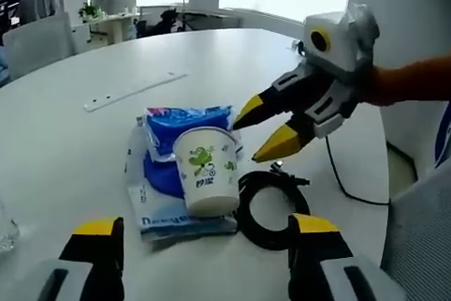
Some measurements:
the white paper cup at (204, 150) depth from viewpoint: 199 mm
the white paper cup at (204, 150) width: 56 mm
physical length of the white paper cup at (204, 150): 94 mm
